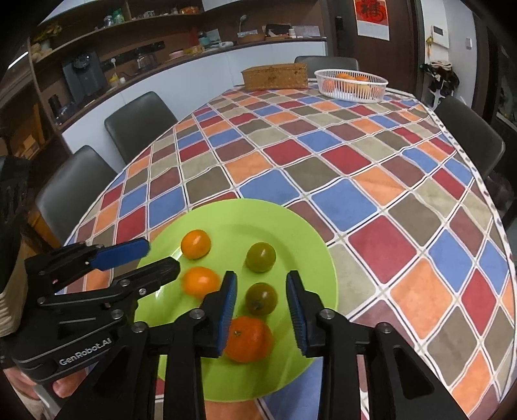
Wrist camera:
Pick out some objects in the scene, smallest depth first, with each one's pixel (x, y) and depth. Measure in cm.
- orange fruit: [250, 340], 12.6 cm
- green round fruit: [261, 299], 15.2 cm
- orange fruit: [197, 282], 17.1 cm
- green round fruit: [260, 257], 18.2 cm
- orange fruit: [196, 244], 20.2 cm
- green plate: [232, 226], 23.0 cm
- white plastic basket: [373, 90], 45.2 cm
- brown woven basket: [294, 75], 58.8 cm
- dark gray chair: [132, 127], 75.8 cm
- dark gray chair: [314, 63], 77.6 cm

